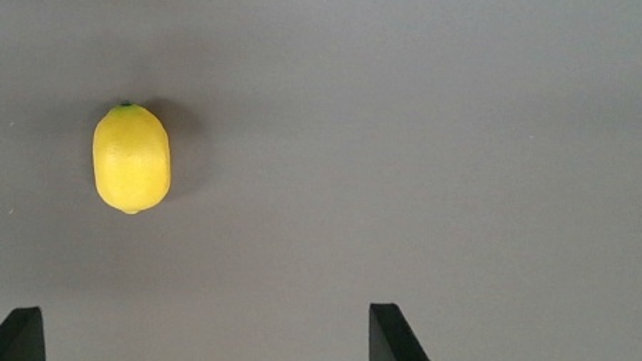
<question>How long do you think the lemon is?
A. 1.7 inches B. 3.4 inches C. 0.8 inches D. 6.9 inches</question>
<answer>B</answer>
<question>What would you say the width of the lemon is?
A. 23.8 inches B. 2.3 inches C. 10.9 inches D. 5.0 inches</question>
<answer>B</answer>
